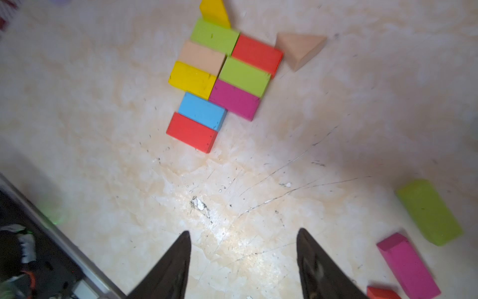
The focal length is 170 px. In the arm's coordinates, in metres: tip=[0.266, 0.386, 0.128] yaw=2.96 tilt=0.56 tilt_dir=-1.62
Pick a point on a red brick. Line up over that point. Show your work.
Red brick: pixel (191, 132)
Spot straight below the gripper: (248, 199)
Offset right in the picture ≈ -0.072 m
Offset up in the picture ≈ 0.079 m
Picture right, in the arm's axes = (cos(yaw), sin(yaw)) = (cos(2.96), sin(2.96)) = (-0.984, 0.181)
Picture up, in the arm's axes = (-sin(yaw), cos(yaw)) = (-0.181, -0.984)
Move = offset right × picture right + offset up × picture up = -0.072 × (-0.984, 0.181) + 0.079 × (-0.181, -0.984) = (0.057, -0.091) m
Goal = tip + move = (0.266, 0.386) + (0.057, -0.091) = (0.323, 0.295) m
Length of the move = √(0.057² + (-0.091)²) = 0.107 m
Lined up before the move (within 0.02 m)? 0.107 ≥ 0.02, so no
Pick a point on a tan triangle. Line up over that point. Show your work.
Tan triangle: pixel (300, 49)
Spot straight below the gripper: (248, 199)
Offset right in the picture ≈ 0.060 m
Offset up in the picture ≈ 0.162 m
Picture right, in the arm's axes = (cos(yaw), sin(yaw)) = (cos(2.96), sin(2.96)) = (-0.984, 0.181)
Picture up, in the arm's axes = (-sin(yaw), cos(yaw)) = (-0.181, -0.984)
Move = offset right × picture right + offset up × picture up = 0.060 × (-0.984, 0.181) + 0.162 × (-0.181, -0.984) = (-0.088, -0.149) m
Goal = tip + move = (0.266, 0.386) + (-0.088, -0.149) = (0.178, 0.237) m
Length of the move = √((-0.088)² + (-0.149)²) = 0.173 m
Lined up before the move (within 0.02 m)? 0.173 ≥ 0.02, so no
